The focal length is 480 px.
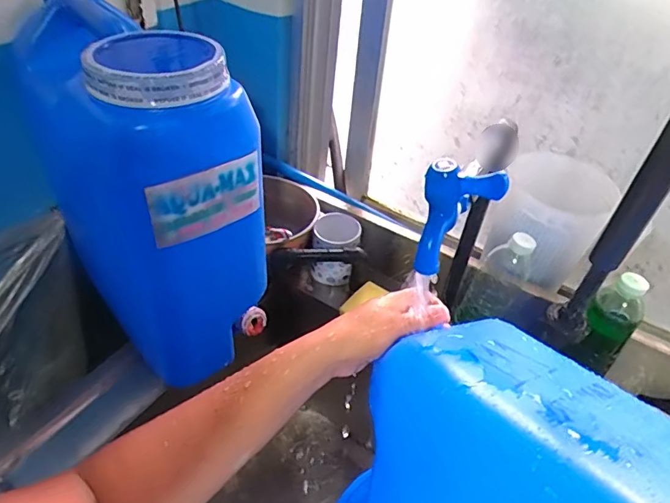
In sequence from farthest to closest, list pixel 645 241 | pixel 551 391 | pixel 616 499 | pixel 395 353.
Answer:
pixel 645 241 → pixel 395 353 → pixel 551 391 → pixel 616 499

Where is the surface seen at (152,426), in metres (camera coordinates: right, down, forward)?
(-0.147, 0.141, 0.386)

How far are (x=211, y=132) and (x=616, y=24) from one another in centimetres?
52.3

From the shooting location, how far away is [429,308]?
0.426 metres

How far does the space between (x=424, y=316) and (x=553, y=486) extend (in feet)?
0.574

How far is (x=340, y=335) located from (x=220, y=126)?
22.1 cm

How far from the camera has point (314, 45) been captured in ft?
2.640

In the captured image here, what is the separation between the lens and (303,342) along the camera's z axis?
40.6 cm

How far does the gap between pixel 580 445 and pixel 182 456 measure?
281 mm

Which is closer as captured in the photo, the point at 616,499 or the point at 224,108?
the point at 616,499

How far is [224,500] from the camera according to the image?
2.861ft

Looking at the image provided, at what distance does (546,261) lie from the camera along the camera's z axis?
2.152 feet

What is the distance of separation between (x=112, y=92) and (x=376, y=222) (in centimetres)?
50.5

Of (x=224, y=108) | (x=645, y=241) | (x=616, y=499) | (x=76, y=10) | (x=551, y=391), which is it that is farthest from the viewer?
(x=645, y=241)

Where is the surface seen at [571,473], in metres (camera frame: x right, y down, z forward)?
(0.134, 0.126, 0.270)

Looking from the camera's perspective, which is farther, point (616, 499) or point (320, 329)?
point (320, 329)

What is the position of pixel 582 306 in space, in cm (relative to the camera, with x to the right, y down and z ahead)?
(30.0, 6.7, 57.9)

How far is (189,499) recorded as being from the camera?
0.370 metres

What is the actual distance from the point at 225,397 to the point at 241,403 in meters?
0.015

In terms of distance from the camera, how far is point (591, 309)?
0.600 metres

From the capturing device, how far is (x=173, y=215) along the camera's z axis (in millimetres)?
460

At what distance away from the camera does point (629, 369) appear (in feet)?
2.188

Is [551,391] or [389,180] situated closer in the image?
[551,391]
